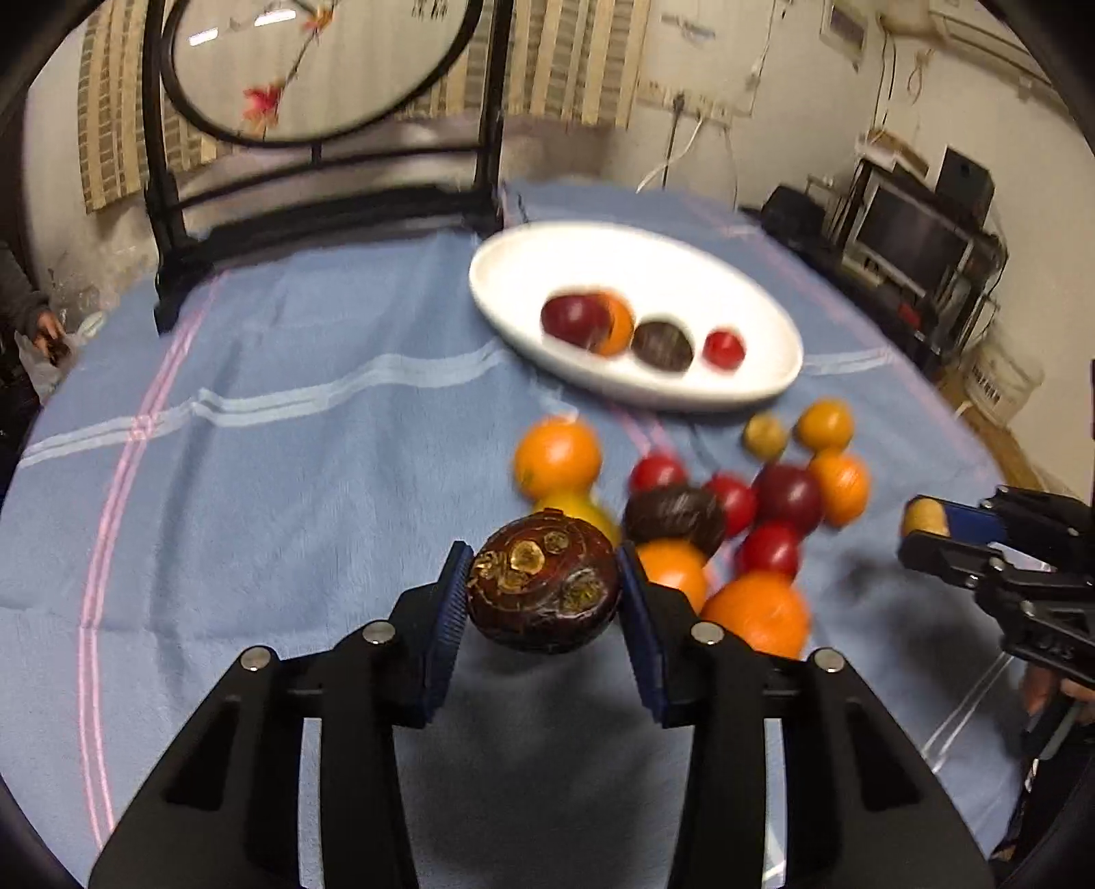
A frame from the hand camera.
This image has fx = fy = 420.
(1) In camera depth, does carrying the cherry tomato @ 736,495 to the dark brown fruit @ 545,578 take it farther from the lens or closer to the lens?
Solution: closer
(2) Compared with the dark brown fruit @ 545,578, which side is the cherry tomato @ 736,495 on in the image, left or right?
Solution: right
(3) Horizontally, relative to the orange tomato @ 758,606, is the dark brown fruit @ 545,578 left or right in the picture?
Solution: left
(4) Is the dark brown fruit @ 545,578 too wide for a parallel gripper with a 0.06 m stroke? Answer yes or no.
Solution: no
